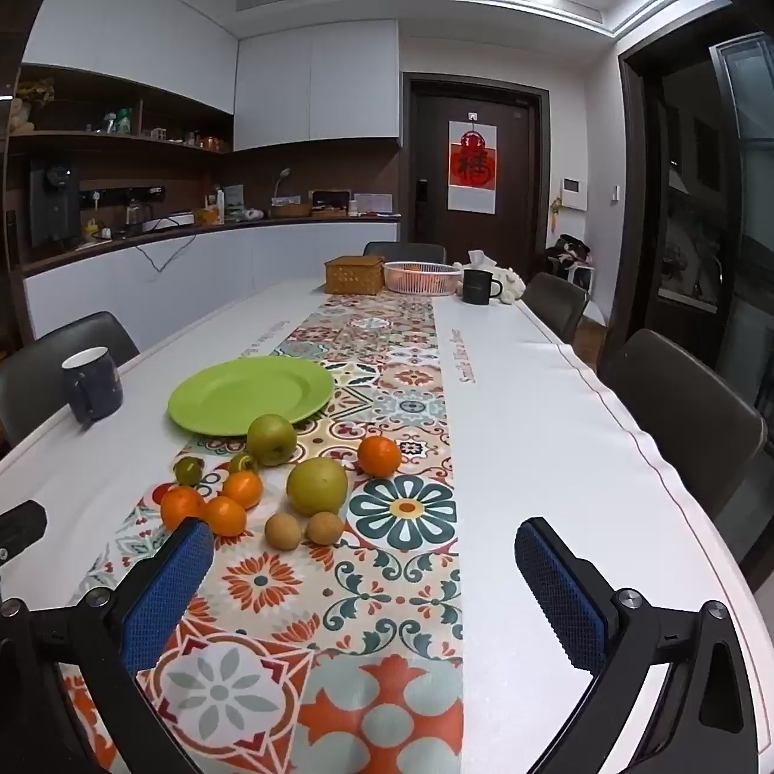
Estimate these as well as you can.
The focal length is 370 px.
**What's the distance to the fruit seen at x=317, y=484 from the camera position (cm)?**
27.1 cm

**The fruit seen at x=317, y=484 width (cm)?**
4.9 cm

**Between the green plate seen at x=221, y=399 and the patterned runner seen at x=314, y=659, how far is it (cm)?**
36.0 cm

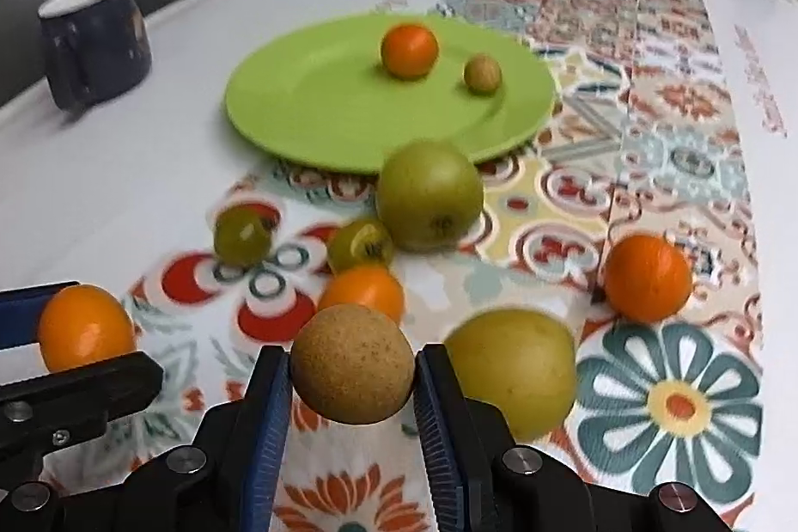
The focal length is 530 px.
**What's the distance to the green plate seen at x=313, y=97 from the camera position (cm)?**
35.2 cm

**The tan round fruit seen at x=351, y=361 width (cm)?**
2.7 cm

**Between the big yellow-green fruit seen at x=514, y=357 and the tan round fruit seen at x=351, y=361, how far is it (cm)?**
6.9 cm

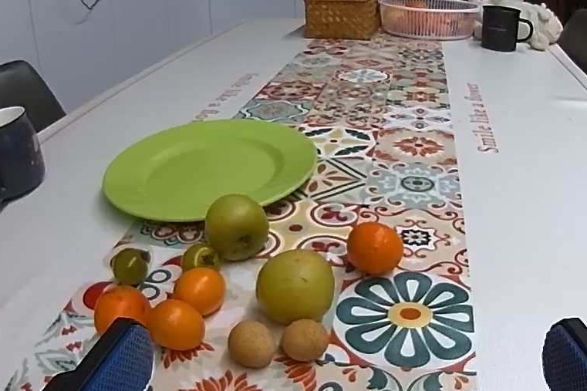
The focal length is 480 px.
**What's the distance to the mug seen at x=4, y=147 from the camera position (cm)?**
40.2 cm

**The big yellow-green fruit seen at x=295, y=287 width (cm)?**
4.7 cm

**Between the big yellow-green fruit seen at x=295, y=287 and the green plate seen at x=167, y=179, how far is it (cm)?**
24.9 cm

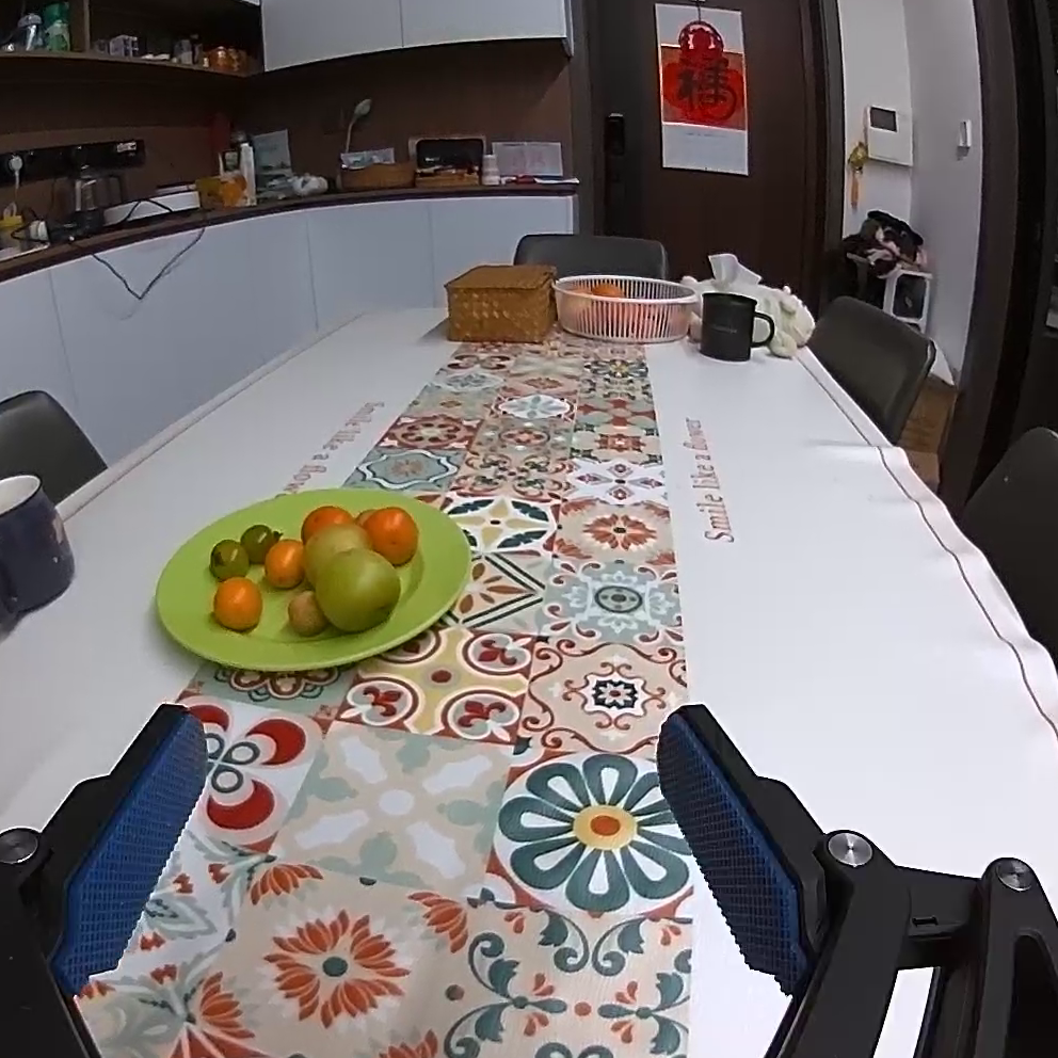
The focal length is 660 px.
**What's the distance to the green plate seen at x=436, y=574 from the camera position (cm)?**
43.2 cm

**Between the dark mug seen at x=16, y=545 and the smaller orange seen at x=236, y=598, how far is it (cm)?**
18.7 cm

